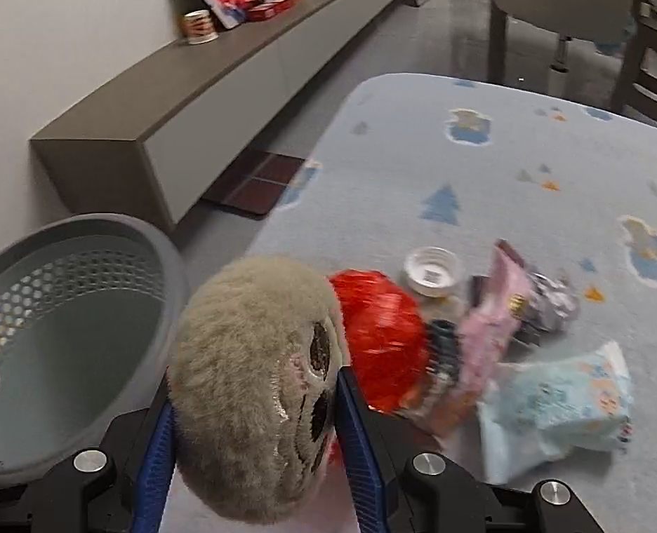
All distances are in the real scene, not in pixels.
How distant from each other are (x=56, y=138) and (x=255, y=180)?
0.567 m

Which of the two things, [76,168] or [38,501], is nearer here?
[38,501]

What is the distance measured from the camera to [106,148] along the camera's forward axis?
65.1 cm

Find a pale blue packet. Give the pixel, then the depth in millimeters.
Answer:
[558, 400], 198 millimeters

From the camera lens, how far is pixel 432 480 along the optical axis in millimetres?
71

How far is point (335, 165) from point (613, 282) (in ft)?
0.916

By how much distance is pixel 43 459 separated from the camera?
197mm

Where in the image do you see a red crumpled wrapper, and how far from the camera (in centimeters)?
[379, 343], 20.8 centimeters

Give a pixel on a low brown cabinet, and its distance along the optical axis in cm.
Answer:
[185,83], 76.8 cm

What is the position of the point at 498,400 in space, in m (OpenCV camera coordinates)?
(0.097, 0.073, 0.221)

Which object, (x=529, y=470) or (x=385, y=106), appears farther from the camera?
(x=385, y=106)

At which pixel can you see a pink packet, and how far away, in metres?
[488, 336], 0.228 metres

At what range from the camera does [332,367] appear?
0.111m

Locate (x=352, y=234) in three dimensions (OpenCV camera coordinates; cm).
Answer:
(2.0, -2.6, 34.7)

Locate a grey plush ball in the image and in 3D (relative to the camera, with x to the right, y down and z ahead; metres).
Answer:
[248,351], at (-0.017, 0.018, 0.091)

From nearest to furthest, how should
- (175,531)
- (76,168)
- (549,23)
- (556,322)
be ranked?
(175,531)
(556,322)
(76,168)
(549,23)

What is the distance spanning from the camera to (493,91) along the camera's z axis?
0.531 meters

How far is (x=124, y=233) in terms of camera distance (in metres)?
0.351

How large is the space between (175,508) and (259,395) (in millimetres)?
168

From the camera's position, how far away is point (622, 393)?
8.01 inches

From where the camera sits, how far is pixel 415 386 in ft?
0.683

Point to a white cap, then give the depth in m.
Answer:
[432,269], 0.316 m

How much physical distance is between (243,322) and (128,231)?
297 mm
